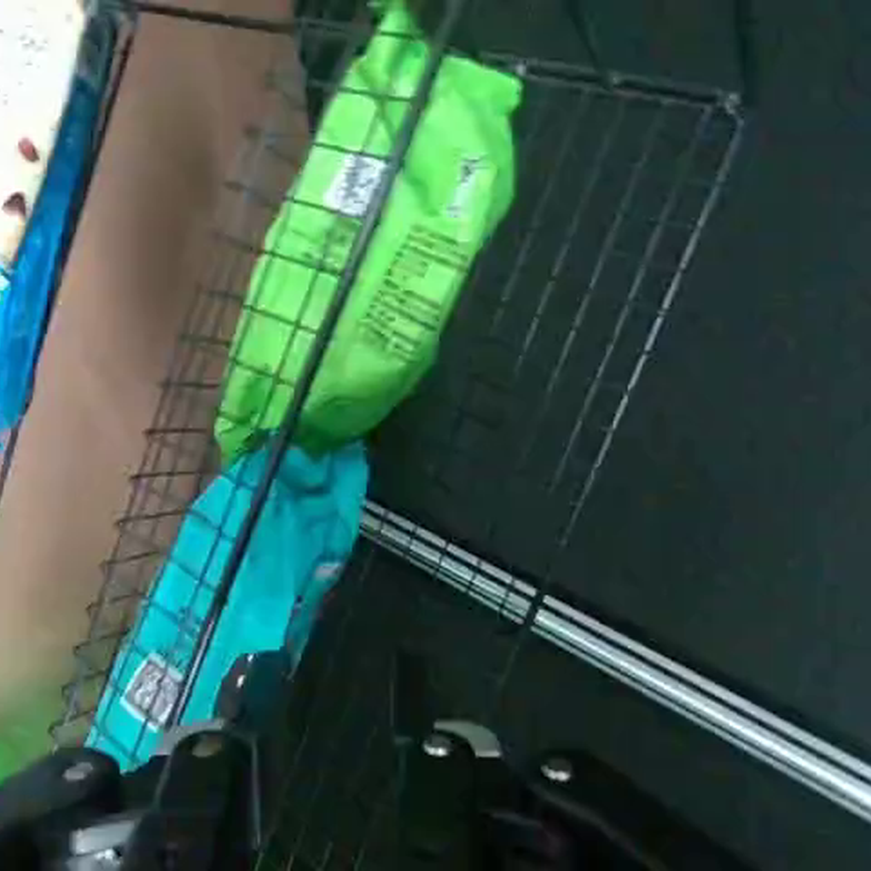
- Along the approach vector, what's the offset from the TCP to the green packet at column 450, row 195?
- about 3.5 cm
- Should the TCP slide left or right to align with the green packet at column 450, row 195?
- right
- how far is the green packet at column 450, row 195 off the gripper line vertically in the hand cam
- 11.3 cm up
